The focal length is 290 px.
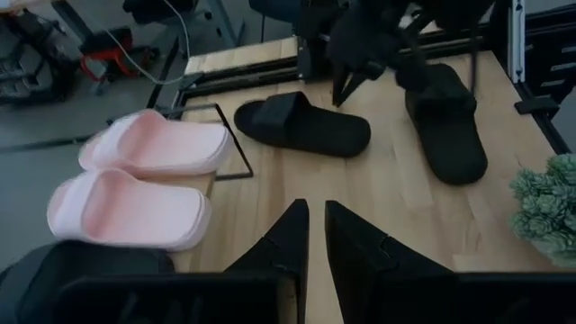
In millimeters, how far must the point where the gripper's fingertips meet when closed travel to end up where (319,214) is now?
402

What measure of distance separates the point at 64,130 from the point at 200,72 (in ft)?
6.701

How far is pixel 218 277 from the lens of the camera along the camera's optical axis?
3.5 cm

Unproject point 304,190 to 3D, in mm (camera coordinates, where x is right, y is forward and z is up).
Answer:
(26, 540, -47)

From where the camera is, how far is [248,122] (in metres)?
0.608

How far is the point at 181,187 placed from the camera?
1.202ft

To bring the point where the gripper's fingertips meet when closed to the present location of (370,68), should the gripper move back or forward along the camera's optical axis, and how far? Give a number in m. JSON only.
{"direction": "forward", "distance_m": 0.248}

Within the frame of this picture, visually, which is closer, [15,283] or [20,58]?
[15,283]

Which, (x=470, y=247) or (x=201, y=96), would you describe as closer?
(x=470, y=247)

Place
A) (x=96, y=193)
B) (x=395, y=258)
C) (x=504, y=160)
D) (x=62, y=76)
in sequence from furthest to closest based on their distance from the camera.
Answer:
(x=62, y=76), (x=504, y=160), (x=96, y=193), (x=395, y=258)

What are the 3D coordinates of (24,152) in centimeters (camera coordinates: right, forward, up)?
(-197.3, 214.0, 9.0)

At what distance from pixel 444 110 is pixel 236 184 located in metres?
0.416

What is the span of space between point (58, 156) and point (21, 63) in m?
0.825

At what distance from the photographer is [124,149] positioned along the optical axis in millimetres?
400

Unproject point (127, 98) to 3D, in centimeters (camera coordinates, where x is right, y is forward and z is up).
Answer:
(-129.2, 229.2, 52.4)

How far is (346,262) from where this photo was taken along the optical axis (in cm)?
7.9

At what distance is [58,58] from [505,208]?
327.0cm

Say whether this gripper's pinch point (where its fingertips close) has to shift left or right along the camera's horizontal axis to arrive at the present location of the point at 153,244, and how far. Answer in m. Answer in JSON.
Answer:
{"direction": "left", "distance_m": 0.164}

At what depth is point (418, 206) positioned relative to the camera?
47.7cm

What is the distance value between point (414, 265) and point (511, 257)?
1.498ft

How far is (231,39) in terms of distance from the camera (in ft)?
7.050

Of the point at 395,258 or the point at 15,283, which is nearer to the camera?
the point at 395,258

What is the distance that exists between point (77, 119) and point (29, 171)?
50.1 cm

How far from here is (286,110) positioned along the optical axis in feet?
1.893

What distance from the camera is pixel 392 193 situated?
501mm

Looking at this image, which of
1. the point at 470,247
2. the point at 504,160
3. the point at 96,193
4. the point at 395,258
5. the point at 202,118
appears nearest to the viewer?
the point at 395,258

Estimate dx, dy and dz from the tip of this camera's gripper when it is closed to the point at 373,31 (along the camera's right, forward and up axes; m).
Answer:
(0.086, 0.227, 0.174)
